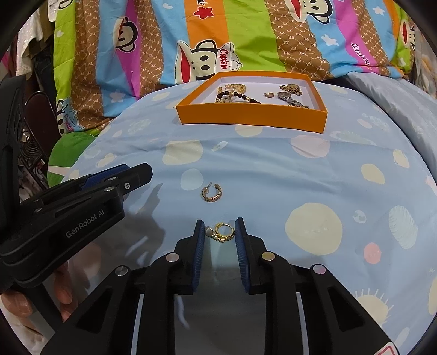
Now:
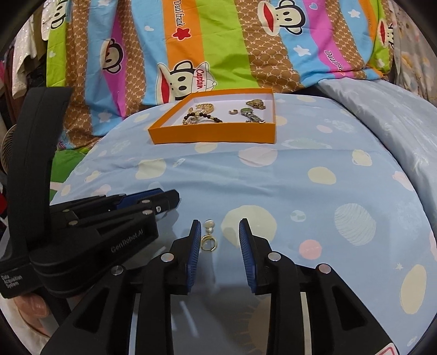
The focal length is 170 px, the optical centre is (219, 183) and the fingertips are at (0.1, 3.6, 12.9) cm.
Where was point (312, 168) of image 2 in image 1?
[363, 164]
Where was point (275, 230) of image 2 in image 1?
[342, 232]
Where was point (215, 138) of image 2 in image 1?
[256, 121]
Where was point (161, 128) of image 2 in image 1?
[191, 105]
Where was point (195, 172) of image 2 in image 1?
[244, 159]
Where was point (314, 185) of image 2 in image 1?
[369, 183]
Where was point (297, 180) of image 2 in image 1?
[354, 176]
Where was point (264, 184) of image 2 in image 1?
[325, 179]
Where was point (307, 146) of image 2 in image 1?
[355, 141]
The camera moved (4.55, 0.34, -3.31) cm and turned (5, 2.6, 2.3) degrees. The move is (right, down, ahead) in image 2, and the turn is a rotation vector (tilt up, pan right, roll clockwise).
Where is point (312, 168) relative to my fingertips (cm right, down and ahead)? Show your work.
Match in image 1: (363, 164)
Lens distortion: too large to triangulate
Depth ~ 17.9 cm
Right of the camera ~ 11.0 cm
Down from the camera ~ -1.8 cm
Offset = (right, down, depth) - fingertips = (11.0, -1.8, 17.9) - (0.1, 3.6, 12.9) = (10.9, -5.4, 5.0) cm
Between the fingers? no
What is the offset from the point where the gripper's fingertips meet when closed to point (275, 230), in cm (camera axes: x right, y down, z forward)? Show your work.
Match in image 1: (342, 232)
Lens distortion: too large to triangulate
Depth ~ 13.7 cm
Right of the camera ~ 4.9 cm
Down from the camera ~ 4.0 cm
Offset = (right, down, depth) - fingertips = (4.9, 4.0, 13.7) - (0.1, 3.6, 12.9) = (4.8, 0.4, 0.8) cm
Between the fingers? maybe
